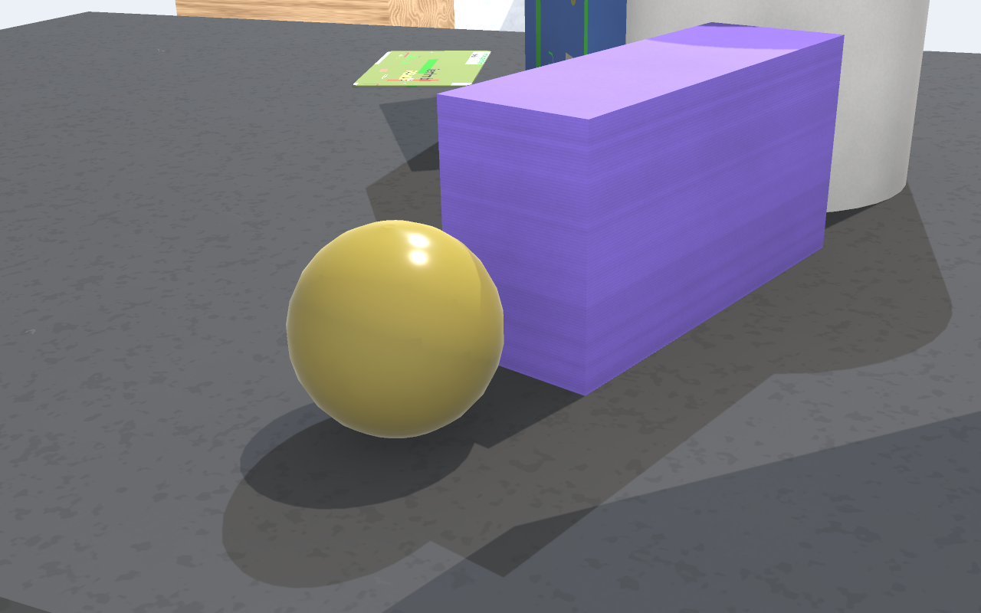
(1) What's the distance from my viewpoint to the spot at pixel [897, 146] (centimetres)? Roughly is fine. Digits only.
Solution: 33
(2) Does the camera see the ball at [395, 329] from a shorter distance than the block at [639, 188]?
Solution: yes
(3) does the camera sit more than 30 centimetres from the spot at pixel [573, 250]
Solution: no
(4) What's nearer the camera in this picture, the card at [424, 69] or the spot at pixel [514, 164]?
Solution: spot at pixel [514, 164]
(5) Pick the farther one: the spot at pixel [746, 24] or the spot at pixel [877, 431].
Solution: spot at pixel [746, 24]
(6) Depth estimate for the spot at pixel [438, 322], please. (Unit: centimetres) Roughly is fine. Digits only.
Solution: 19
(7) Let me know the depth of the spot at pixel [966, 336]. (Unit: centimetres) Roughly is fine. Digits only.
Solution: 24
